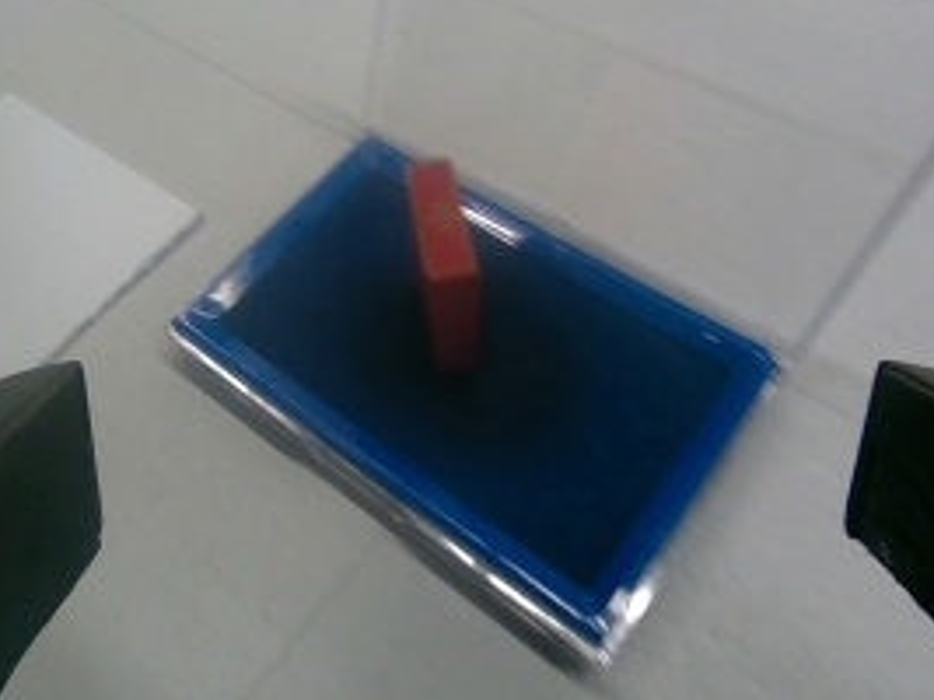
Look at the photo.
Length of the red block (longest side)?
0.049 m
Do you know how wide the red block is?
0.012 m
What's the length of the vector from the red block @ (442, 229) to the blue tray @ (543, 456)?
0.058 m
